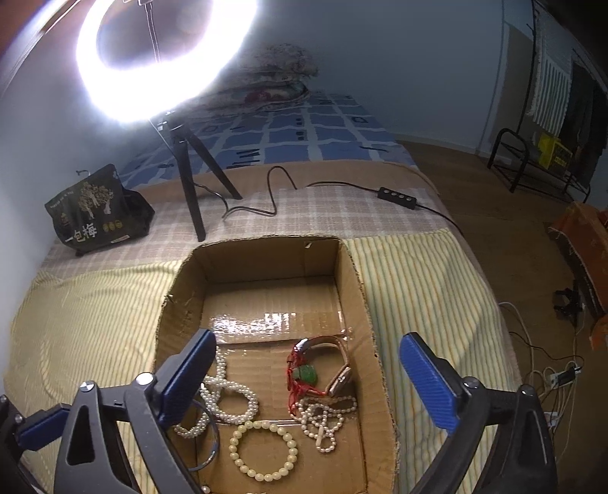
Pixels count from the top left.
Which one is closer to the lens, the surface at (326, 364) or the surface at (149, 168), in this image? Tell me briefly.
The surface at (326, 364), I think.

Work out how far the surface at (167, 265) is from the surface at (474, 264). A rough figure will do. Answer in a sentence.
The distance is about 45 cm.

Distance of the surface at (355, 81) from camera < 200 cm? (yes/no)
yes

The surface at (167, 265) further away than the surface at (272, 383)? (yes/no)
yes

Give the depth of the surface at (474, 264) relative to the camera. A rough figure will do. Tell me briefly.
29 cm from the camera.

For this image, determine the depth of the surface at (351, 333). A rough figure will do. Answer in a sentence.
The camera is 21 cm from the surface at (351, 333).

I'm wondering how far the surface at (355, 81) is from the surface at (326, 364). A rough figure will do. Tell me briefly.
158 cm

